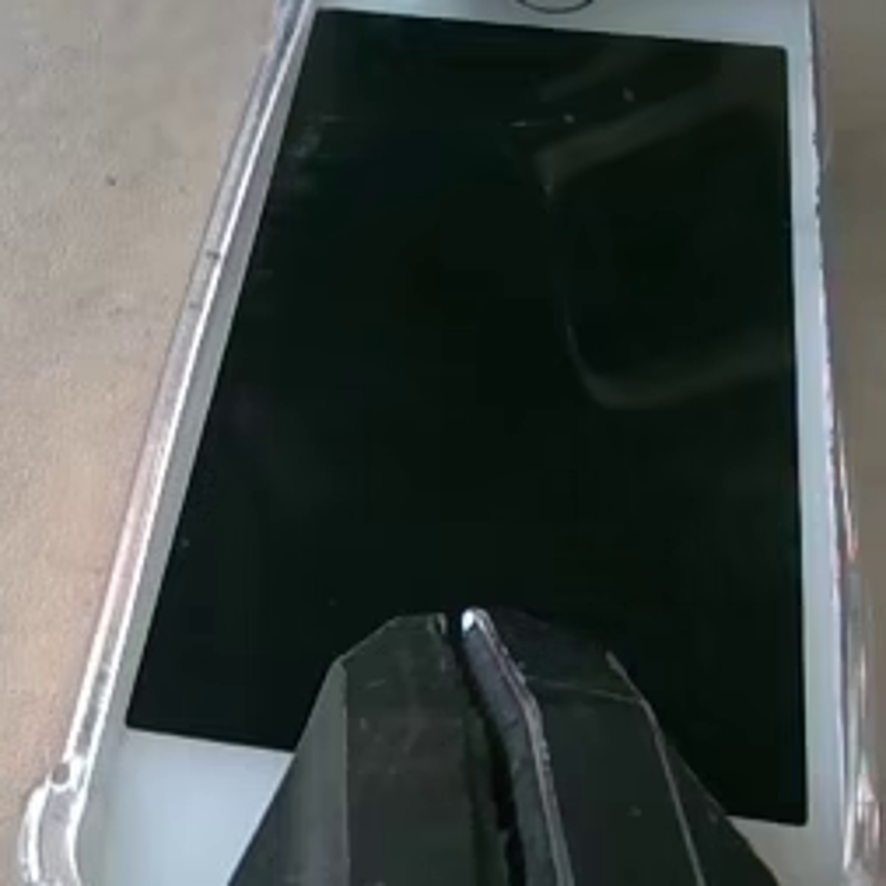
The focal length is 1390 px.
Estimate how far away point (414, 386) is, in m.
0.13
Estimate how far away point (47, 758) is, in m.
0.11
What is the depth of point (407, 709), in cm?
8.1
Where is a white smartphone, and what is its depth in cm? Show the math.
Pixel: (506, 341)
Endpoints: (145, 458), (831, 458)
Size in the image = 831 - 145 = 686 px
Actual size ≈ 6.3 cm
Depth = focal length · actual size / size in the image = 1390 · 6.3 / 686 = 12.8 cm
